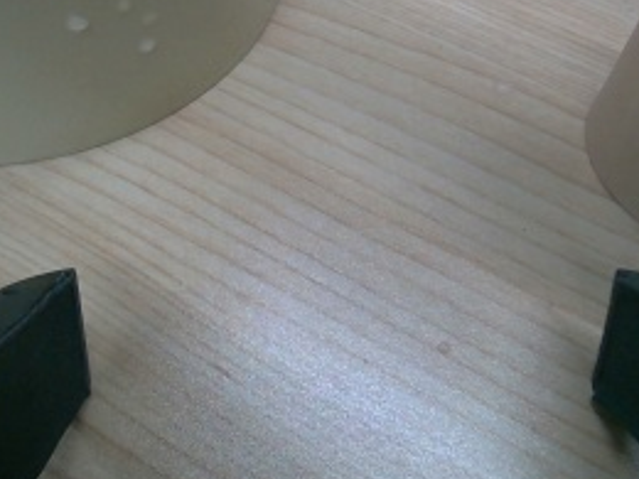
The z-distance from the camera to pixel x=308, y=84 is 5.2 in.
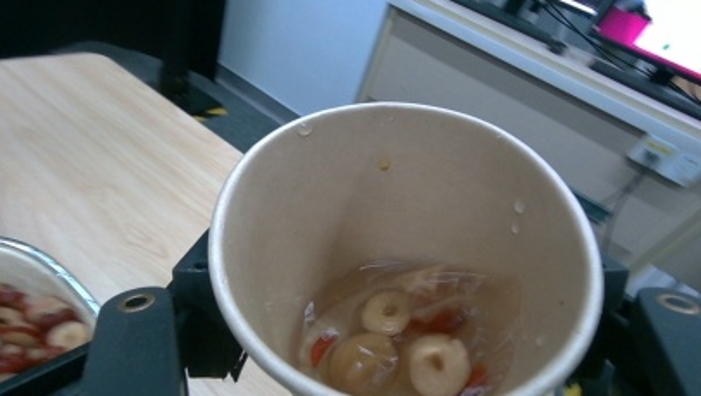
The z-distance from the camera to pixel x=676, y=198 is 43.7 in.
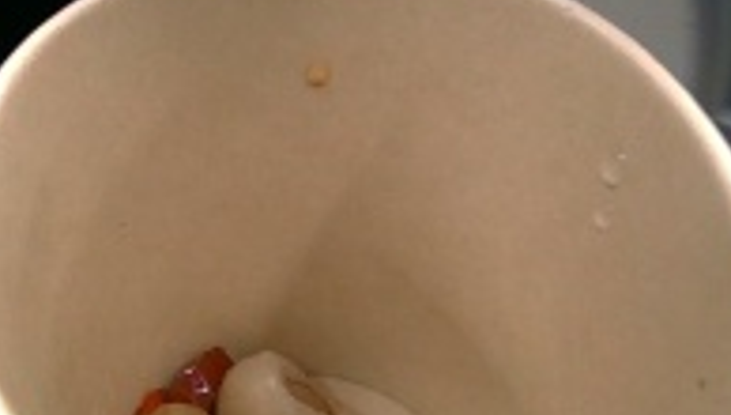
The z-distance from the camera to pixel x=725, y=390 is 2.9 in.
